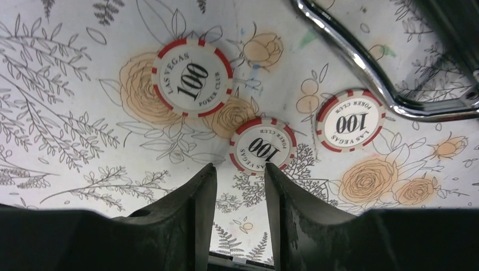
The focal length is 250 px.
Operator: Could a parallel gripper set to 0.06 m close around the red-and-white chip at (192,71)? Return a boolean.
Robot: true
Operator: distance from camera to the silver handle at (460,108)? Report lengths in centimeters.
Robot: 11 cm
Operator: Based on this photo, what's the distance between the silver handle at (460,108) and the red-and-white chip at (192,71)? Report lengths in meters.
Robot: 0.13 m
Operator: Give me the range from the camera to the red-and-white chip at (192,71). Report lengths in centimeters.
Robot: 12 cm
